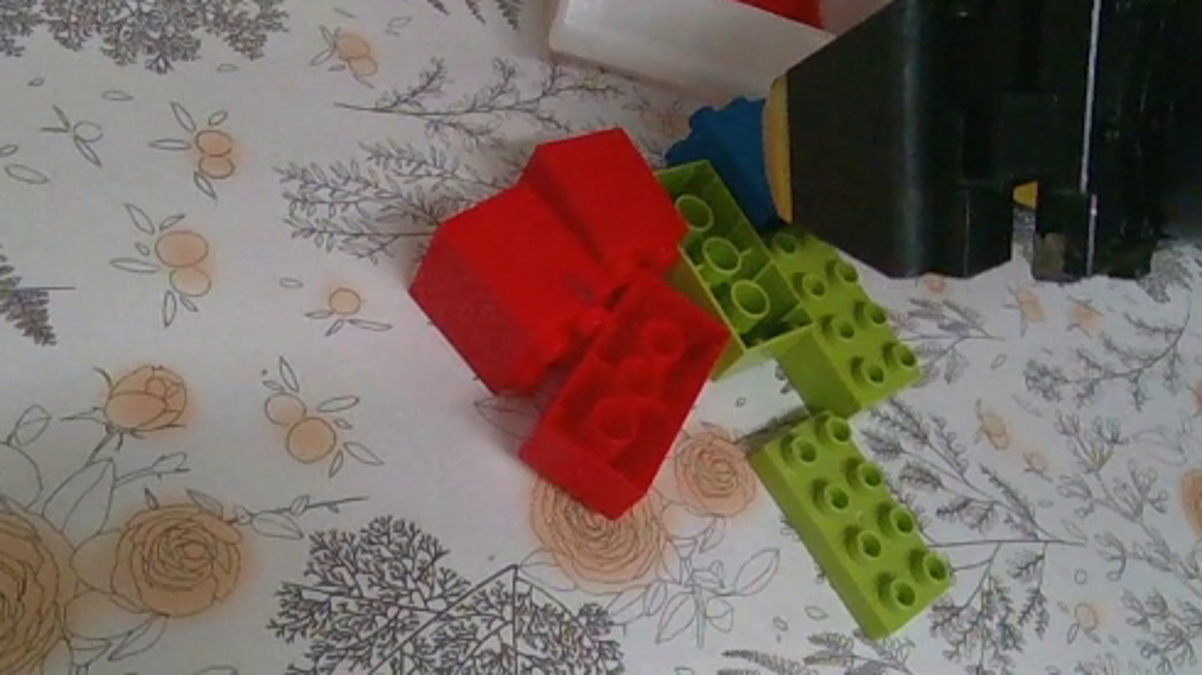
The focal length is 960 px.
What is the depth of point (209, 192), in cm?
25.5
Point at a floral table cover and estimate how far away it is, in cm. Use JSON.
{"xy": [128, 474], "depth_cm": 21.6}
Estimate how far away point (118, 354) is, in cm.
22.7
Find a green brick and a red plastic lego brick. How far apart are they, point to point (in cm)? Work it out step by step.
Green brick: at (825, 487), depth ≈ 27.2 cm
Red plastic lego brick: at (609, 430), depth ≈ 24.9 cm
Difference across the image ≈ 6.5 cm
Depth difference = 27.2 - 24.9 = 2.3 cm
Total distance = √(difference across the image² + depth difference²) = √(6.5² + 2.3²) = 6.9 cm
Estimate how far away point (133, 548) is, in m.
0.210
